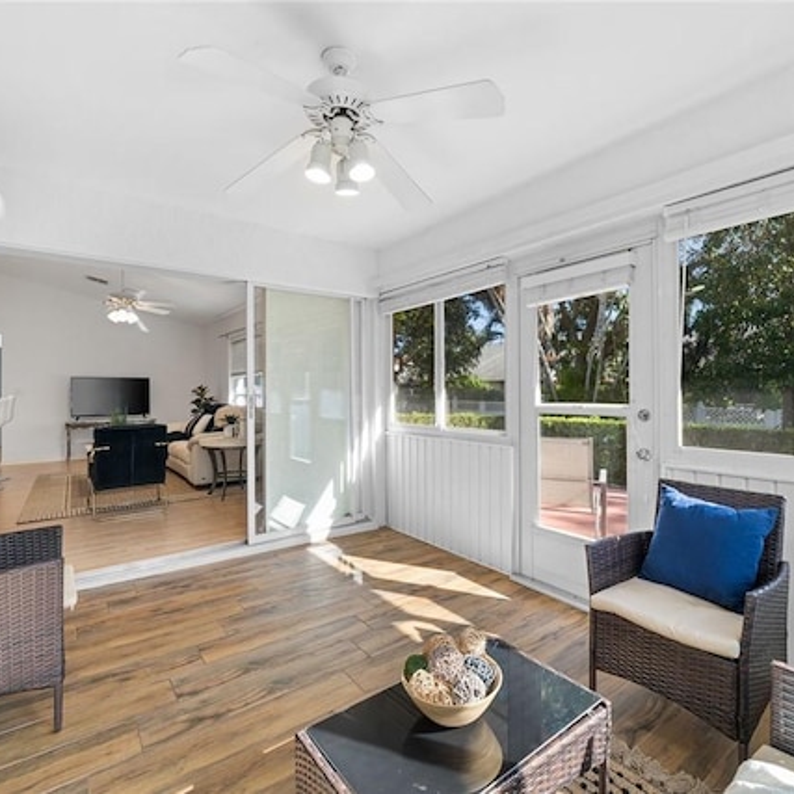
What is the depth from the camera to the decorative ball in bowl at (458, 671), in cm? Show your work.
Edges: (416, 707), (486, 636)
Real size across the line of sight: about 25.2 cm
Size in pixels = sqrt((486 - 416)^2 + (707 - 636)^2) = 100 px
Focal length: about 480 px
Depth = focal length * real size / size in pixels = 480 * 25.2 / 100 = 121.0 cm
